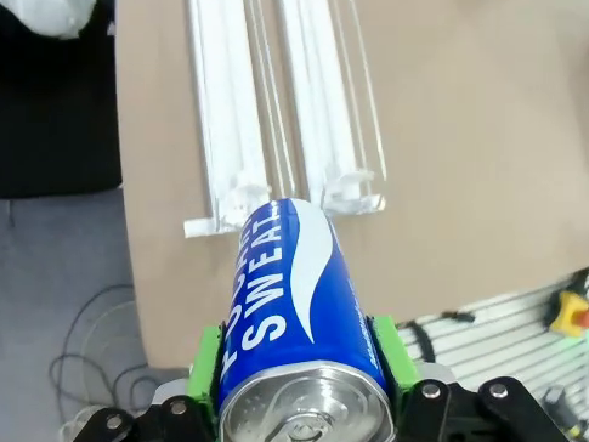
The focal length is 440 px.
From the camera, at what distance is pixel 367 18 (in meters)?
0.568

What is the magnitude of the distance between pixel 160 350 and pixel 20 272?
1034 mm

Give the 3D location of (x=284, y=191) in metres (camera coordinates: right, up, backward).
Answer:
(-0.011, 0.035, -0.525)

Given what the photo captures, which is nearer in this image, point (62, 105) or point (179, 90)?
point (179, 90)

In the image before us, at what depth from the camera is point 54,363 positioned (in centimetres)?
122.7

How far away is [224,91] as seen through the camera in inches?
20.07

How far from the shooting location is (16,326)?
3.949 feet

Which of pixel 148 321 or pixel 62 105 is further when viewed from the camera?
pixel 62 105

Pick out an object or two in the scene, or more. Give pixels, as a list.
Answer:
- white wire dispenser [282,68]
- blue can [300,323]

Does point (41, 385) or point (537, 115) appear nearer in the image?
point (537, 115)

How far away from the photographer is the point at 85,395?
1.246 m

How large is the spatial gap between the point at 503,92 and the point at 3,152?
3.444 feet

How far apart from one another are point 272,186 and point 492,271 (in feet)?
1.135

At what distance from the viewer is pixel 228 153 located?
1.661 ft

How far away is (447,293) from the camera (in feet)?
1.902

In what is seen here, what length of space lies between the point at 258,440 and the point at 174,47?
498mm

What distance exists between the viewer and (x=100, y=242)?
1295mm

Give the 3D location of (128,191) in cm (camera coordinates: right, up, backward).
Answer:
(-19.1, 3.4, -48.3)
